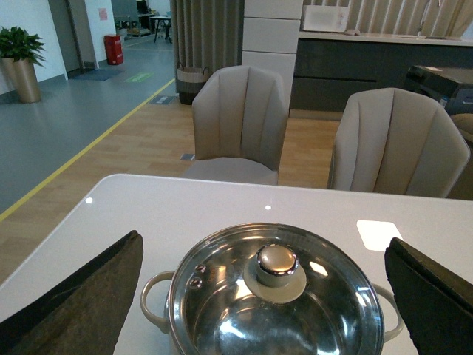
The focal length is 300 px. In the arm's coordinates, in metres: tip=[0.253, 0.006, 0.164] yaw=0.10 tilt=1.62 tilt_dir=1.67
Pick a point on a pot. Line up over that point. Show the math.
Pot: at (261, 288)
Spot straight below the gripper: below the picture
Offset right in the picture ~ 0.026 m
Offset up in the picture ~ 0.156 m
Picture right, in the arm's axes = (cos(yaw), sin(yaw)) = (cos(0.10), sin(0.10)) = (0.995, 0.100)
Picture up, in the arm's axes = (-sin(yaw), cos(yaw)) = (-0.100, 0.995)
Move = offset right * picture right + offset up * picture up = 0.026 * (0.995, 0.100) + 0.156 * (-0.100, 0.995) = (0.010, 0.158) m
New position = tip + move = (0.253, 0.006) + (0.010, 0.158) = (0.263, 0.164) m
Length of the move = sqrt(0.010**2 + 0.158**2) = 0.158 m
Lined up before the move (within 0.02 m)? 0.158 >= 0.02, so no
